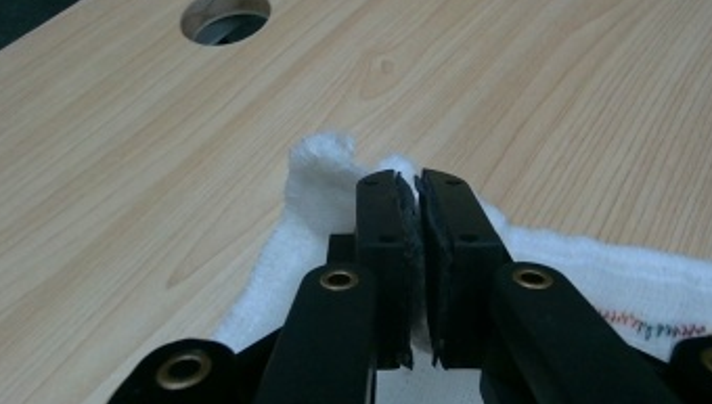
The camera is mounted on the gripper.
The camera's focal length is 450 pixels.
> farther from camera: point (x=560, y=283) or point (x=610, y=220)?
point (x=610, y=220)
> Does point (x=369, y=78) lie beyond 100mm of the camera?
yes
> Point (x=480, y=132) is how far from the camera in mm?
roughly 196mm
